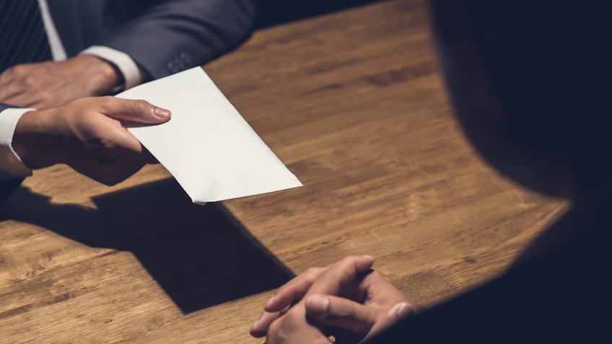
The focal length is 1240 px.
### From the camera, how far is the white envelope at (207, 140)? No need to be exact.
Approx. 46 in

